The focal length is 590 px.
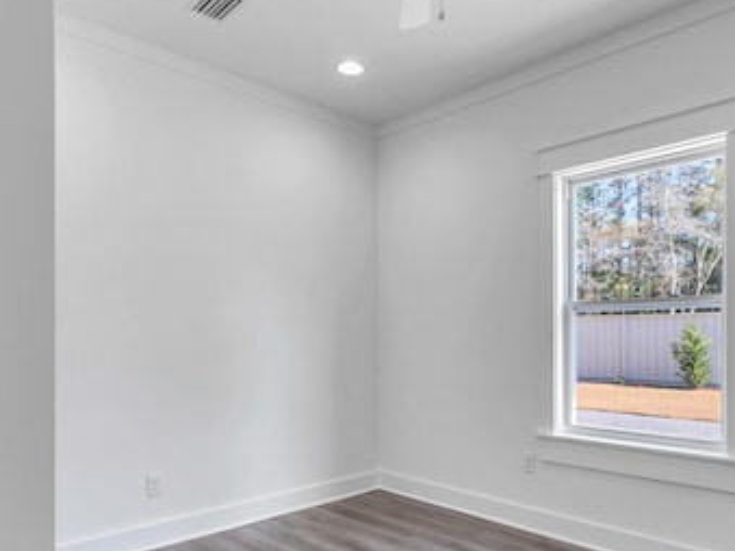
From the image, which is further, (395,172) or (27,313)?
(395,172)

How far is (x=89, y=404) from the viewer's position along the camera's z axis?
3.09 m

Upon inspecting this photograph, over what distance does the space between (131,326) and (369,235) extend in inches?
73.9

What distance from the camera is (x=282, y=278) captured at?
3942mm

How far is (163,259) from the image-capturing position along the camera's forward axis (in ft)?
11.2

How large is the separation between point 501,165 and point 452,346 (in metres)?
1.22

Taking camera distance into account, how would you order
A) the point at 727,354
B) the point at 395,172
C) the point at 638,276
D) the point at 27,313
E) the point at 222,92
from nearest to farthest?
the point at 27,313
the point at 727,354
the point at 638,276
the point at 222,92
the point at 395,172

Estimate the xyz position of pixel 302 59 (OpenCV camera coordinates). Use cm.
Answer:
(-36, -125, 356)

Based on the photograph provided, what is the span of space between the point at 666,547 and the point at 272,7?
3302mm

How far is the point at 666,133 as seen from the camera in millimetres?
2866

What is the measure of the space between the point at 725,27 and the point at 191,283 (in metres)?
3.08

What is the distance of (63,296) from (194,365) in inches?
30.7

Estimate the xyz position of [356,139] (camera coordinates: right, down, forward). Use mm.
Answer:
(-59, -1000, 4481)

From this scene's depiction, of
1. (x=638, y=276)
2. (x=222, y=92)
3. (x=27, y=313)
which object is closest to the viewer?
(x=27, y=313)

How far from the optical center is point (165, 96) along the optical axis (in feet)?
11.5

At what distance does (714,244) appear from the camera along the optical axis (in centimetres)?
274

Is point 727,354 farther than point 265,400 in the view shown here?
No

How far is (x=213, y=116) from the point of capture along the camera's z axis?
3.69 meters

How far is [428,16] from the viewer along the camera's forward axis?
2523 millimetres

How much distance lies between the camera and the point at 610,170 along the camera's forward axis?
10.5 ft

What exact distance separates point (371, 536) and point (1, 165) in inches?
118

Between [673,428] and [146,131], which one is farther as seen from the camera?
[146,131]

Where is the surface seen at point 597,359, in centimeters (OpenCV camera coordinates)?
(132, 48, 321)
